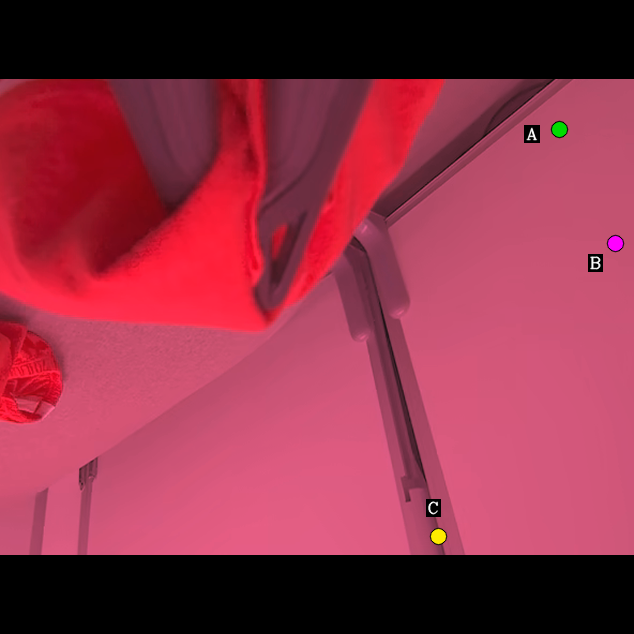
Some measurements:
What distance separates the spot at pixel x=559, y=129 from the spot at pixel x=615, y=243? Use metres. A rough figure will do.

The distance is about 0.18 m.

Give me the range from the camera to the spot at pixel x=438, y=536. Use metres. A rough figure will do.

Approximately 0.69 m.

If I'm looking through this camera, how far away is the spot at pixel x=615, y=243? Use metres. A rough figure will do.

The camera is 0.63 m from the spot at pixel x=615, y=243.

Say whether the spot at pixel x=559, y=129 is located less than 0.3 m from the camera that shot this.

no

